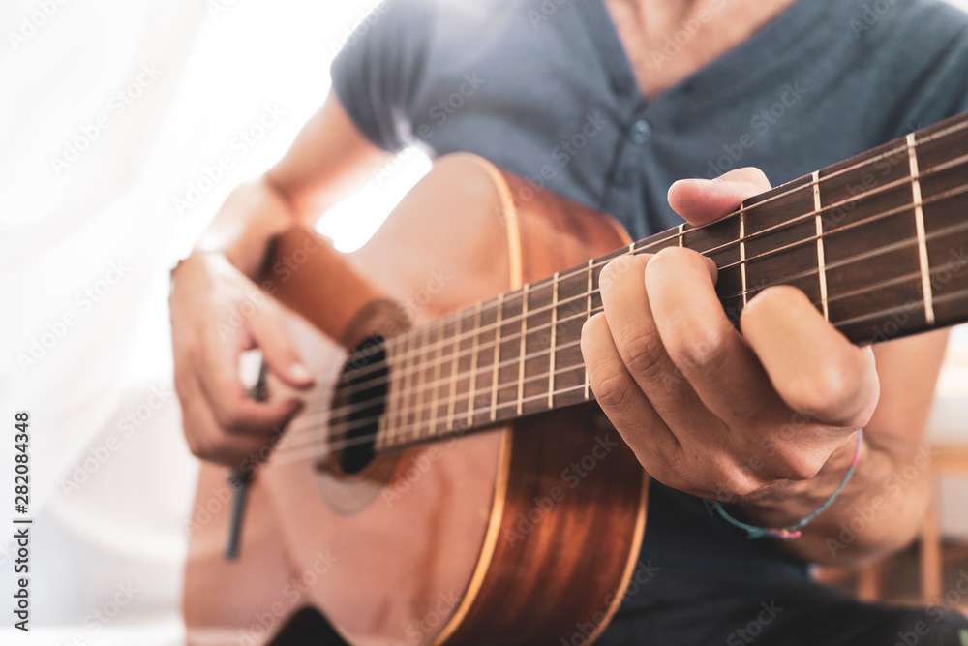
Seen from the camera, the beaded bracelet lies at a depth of three hundred thirty-five millimetres.
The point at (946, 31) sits four hundred twenty-four millimetres from the camera.
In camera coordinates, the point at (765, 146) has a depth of four hundred forty-four millimetres.
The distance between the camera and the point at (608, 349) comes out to two hundred sixty-four millimetres.
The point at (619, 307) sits two hundred fifty-five millimetres from the camera.
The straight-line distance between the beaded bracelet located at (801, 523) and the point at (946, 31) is two hundred eighty-nine millimetres.
